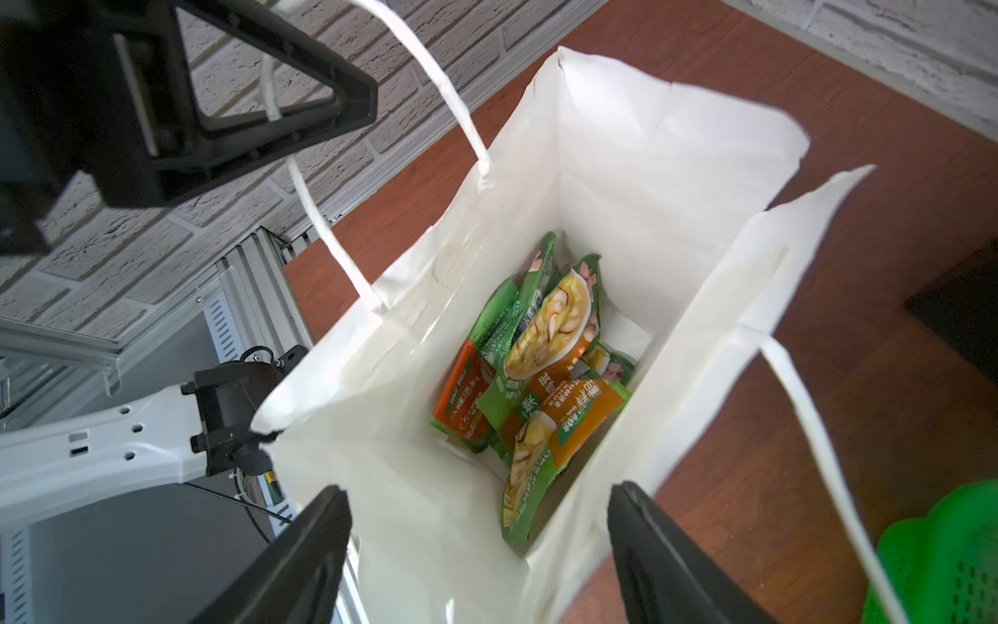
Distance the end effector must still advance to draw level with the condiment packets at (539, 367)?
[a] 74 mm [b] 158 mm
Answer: b
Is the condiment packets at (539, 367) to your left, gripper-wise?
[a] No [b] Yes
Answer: a
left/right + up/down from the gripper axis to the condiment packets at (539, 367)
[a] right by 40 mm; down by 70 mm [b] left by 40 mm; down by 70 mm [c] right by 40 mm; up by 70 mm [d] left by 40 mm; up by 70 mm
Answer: a
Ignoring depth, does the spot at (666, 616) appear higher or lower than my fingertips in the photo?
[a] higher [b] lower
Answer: b
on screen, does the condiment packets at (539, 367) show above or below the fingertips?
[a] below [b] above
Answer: b
